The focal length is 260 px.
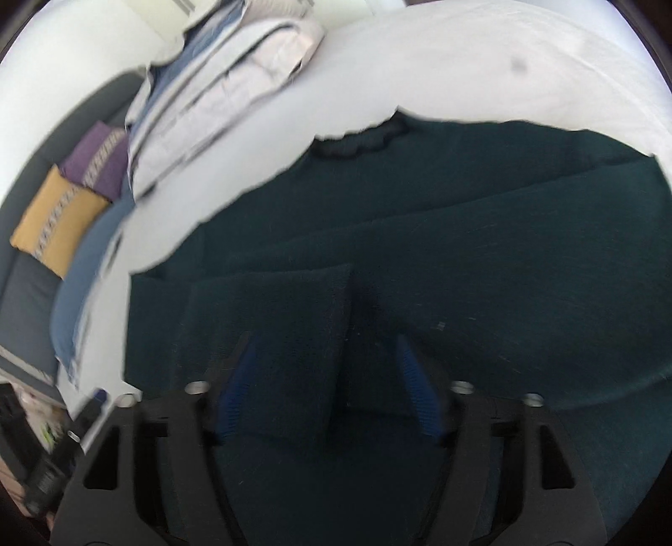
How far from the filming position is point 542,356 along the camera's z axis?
0.091 m

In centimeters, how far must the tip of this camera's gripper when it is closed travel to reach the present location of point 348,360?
1.6

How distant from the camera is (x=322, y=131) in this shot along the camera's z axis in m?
0.288

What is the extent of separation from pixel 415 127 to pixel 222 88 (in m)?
0.499

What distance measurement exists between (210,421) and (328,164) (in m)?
0.221

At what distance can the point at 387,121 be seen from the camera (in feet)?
0.707

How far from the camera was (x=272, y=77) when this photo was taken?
1.378ft

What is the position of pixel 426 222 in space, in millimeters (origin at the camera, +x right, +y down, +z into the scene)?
(59, -32, 152)

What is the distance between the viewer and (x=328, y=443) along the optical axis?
0.121m

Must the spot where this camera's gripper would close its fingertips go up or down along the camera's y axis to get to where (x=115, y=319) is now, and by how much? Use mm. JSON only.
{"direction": "down", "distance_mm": 60}

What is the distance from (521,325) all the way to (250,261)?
0.640 ft

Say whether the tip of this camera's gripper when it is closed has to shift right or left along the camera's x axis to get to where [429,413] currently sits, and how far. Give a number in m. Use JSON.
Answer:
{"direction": "right", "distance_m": 0.031}

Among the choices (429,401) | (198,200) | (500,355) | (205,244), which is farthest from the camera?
(198,200)

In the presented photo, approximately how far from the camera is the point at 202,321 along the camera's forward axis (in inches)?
7.09

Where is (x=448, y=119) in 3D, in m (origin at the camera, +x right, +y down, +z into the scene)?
(0.112, -0.149, 0.201)

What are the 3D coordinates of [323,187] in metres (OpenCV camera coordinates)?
(-0.008, -0.073, 0.214)

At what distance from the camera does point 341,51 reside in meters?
0.463

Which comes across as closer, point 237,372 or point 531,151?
point 237,372

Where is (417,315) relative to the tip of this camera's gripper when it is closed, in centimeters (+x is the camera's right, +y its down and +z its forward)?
(4.4, -1.4, 0.3)

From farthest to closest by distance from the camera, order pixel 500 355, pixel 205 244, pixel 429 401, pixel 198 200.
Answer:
pixel 198 200
pixel 205 244
pixel 500 355
pixel 429 401

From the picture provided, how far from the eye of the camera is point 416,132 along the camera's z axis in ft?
0.625

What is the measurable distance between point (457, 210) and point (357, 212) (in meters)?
0.071

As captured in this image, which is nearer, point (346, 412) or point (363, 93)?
point (346, 412)

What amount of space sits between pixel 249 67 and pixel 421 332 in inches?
23.45

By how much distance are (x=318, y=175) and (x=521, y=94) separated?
241 millimetres

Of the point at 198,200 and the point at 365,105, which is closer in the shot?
the point at 365,105

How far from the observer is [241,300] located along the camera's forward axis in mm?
171
